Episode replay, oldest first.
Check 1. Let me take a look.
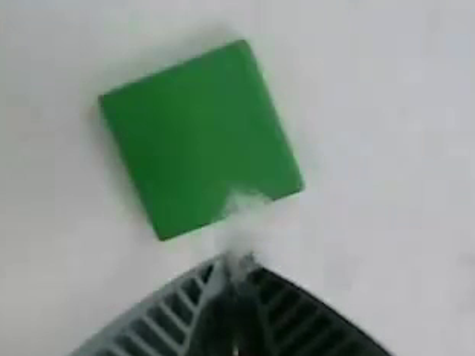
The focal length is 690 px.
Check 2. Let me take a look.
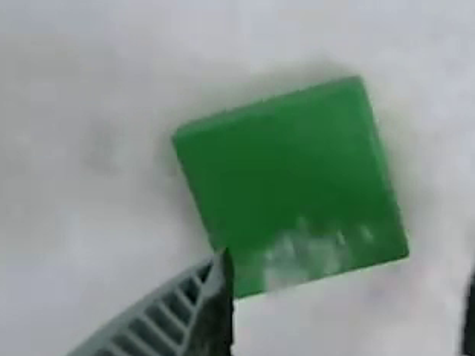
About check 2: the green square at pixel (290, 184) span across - 0.036 meters.
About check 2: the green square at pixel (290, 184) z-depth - 0.128 meters.
